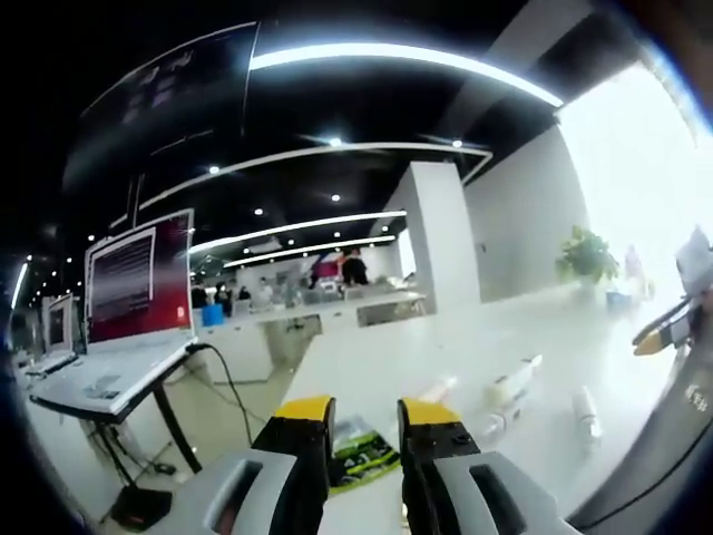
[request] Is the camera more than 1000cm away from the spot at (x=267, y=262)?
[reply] No.
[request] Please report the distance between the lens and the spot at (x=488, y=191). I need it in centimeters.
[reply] The camera is 279.2cm from the spot at (x=488, y=191).
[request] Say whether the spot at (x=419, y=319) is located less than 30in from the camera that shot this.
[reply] No.
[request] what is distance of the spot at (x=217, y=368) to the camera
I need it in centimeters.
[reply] Estimated at 231.6cm.
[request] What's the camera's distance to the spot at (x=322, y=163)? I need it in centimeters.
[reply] Depth: 287.8cm.
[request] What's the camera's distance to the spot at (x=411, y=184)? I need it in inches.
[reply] That's 112.7in.
